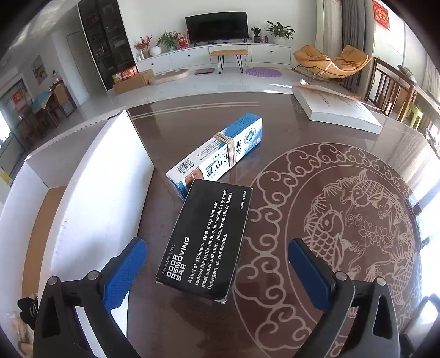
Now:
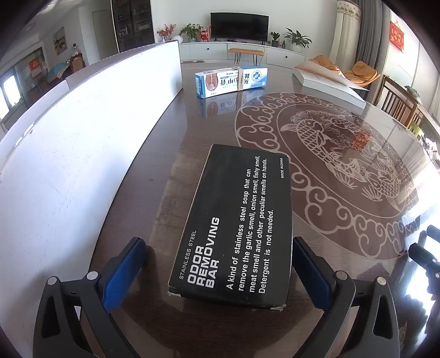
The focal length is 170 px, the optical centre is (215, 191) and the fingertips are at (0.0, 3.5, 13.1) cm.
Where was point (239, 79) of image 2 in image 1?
[230, 154]
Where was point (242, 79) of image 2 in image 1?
[233, 152]
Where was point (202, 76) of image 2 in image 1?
[180, 183]
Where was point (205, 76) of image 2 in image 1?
[184, 181]
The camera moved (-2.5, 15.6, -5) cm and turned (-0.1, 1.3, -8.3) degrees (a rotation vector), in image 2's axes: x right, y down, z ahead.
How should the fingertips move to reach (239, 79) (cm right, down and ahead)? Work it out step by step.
Same point in image 1: (230, 154)
Lens distortion: too large to triangulate
Depth ≈ 24.9 cm
Right of the camera ≈ 4.2 cm
Down from the camera ≈ -19.7 cm
From the fingertips = (right, down, depth) − fingertips = (4.2, -19.7, 24.9) − (0.0, 3.5, 13.1) = (4.2, -23.2, 11.8) cm
Between the fingers? no
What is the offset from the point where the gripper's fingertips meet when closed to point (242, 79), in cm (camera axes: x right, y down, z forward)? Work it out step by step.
Same point in image 1: (233, 152)
Lens distortion: too large to triangulate
Depth ≈ 25.3 cm
Right of the camera ≈ 4.8 cm
Down from the camera ≈ -19.9 cm
From the fingertips = (right, down, depth) − fingertips = (4.8, -19.9, 25.3) − (0.0, 3.5, 13.1) = (4.8, -23.4, 12.2) cm
Between the fingers? no
